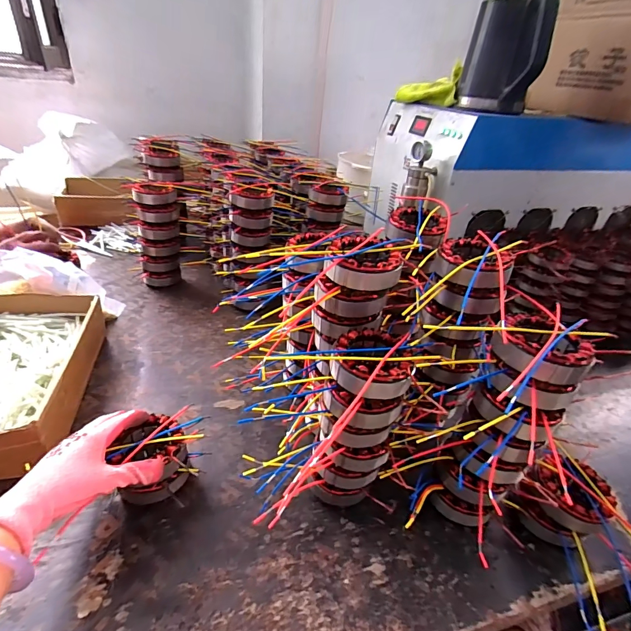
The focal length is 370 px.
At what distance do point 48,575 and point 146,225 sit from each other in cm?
62.9

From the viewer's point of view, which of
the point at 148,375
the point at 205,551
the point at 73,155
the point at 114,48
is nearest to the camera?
the point at 205,551

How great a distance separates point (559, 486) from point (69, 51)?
6.787ft

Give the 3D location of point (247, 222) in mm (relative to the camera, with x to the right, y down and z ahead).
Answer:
(-134, -184, 728)

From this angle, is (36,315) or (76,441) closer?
(76,441)

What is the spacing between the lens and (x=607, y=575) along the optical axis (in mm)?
429

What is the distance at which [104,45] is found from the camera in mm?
1518

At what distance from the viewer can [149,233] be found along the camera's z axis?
0.803 metres

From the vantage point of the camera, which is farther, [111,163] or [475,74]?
[111,163]

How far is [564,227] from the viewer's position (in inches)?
38.21

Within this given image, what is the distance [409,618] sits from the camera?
14.95 inches

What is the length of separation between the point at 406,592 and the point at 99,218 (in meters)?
1.188

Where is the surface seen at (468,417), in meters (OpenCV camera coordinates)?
(0.182, 0.121, 0.439)

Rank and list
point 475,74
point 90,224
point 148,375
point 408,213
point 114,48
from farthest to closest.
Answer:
point 114,48
point 90,224
point 475,74
point 148,375
point 408,213

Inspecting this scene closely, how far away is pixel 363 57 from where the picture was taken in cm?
159.4

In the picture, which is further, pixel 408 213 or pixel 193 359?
pixel 193 359

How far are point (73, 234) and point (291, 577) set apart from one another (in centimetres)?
102.9

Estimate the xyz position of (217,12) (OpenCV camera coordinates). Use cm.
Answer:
(-41.7, -128.8, 156.6)

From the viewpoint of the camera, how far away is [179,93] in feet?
5.624

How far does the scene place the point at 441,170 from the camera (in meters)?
0.819

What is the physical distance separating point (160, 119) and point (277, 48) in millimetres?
759

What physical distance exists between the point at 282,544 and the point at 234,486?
0.098 meters

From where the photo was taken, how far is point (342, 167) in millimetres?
1286
